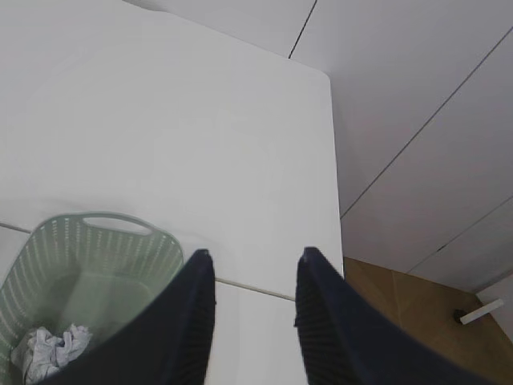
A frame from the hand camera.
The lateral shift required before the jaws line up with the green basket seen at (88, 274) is 19 cm left.
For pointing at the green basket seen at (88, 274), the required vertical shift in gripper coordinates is down.
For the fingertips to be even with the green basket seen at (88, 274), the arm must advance 27 cm.
